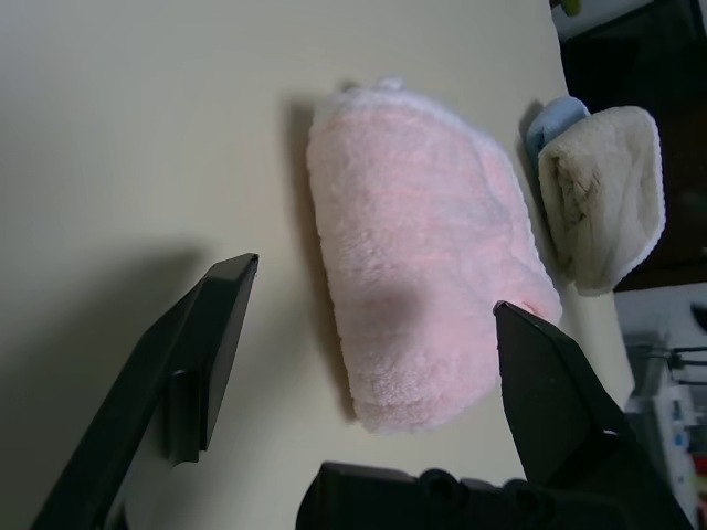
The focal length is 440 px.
Question: i need the depth for the towel at (x=420, y=297)
If something is missing from the image, reply 'n/a'.
Answer: 16.9 centimetres

Question: The spot at (x=649, y=486) to the spot at (x=178, y=407), how far?
Answer: 8.1 centimetres

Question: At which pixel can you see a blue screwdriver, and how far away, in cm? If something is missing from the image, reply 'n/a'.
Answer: n/a

Question: Which has more distance from the camera: the spot at (x=302, y=208) or the spot at (x=229, y=296)?
Answer: the spot at (x=302, y=208)

